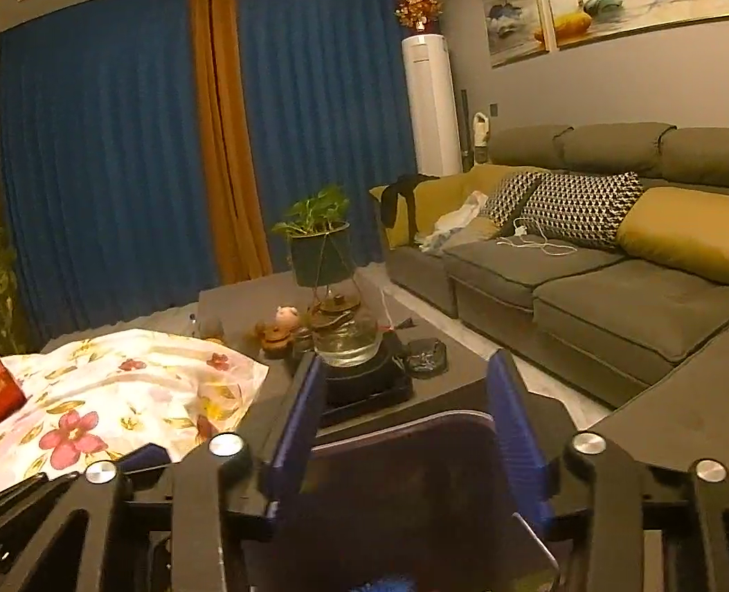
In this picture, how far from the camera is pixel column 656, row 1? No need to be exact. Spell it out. Four feet
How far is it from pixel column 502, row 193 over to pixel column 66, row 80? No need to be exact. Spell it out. Ten feet
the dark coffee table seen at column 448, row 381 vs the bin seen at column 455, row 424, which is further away The dark coffee table
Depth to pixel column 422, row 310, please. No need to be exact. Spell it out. Seven feet
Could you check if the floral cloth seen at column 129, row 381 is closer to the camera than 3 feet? Yep
